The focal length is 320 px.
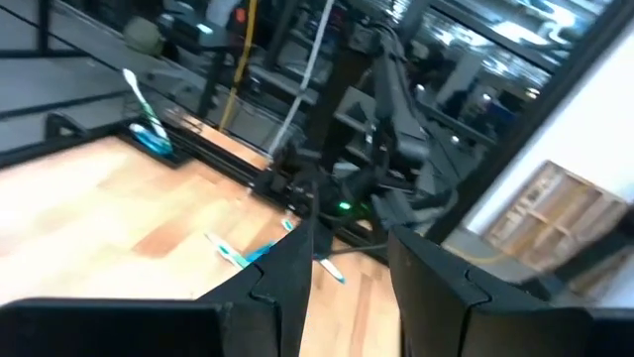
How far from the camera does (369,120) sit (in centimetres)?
115.6

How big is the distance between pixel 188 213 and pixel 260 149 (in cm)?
229.4

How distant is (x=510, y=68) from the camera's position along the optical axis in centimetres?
312.5

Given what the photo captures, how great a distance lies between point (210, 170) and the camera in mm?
753

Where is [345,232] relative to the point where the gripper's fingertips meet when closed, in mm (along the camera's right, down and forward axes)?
(49, 101, 648)

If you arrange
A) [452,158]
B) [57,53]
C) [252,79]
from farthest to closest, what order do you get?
[452,158] → [57,53] → [252,79]

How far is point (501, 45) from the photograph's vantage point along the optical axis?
3.08 metres

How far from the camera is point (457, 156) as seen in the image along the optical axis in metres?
3.53

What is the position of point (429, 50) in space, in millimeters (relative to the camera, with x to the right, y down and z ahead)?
(1126, -1354, 3282)

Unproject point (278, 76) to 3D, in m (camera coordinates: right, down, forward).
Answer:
(-0.148, -0.375, 1.146)

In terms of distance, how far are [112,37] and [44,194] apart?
145.27 inches

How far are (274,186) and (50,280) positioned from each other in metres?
0.43

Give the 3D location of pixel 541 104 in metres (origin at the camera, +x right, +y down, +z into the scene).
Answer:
(0.386, -0.134, 0.554)

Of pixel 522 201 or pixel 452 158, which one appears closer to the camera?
pixel 522 201

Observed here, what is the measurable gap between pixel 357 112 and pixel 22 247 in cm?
97.1

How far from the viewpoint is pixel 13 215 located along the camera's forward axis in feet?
1.46

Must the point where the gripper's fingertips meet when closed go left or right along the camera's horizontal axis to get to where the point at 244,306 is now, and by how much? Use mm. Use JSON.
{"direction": "left", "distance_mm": 20}

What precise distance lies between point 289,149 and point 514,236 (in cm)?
339.7

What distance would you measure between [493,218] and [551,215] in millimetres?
511

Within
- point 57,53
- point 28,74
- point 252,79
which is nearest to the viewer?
point 252,79

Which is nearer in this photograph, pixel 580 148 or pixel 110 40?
pixel 580 148

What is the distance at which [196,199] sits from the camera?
0.65 m

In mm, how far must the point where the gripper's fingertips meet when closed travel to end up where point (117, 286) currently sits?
448

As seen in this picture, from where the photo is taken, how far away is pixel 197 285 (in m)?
0.49

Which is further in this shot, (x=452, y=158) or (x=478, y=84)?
(x=452, y=158)

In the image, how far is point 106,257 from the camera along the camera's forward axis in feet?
1.50

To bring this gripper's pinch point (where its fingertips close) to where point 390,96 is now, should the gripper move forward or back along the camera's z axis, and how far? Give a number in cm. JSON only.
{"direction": "forward", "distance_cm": 36.5}
